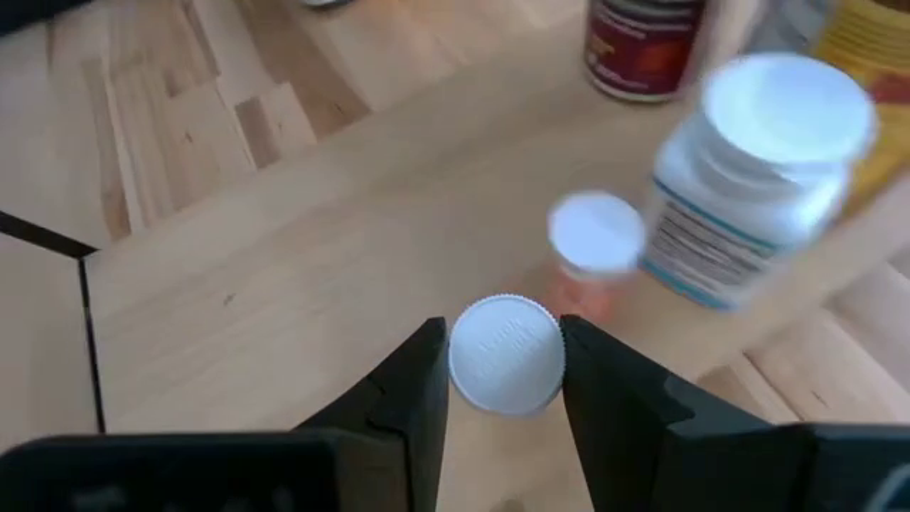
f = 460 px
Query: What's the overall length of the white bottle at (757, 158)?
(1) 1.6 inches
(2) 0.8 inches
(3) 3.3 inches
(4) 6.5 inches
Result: 3
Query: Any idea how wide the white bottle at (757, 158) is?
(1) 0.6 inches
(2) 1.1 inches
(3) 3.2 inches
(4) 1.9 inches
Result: 4
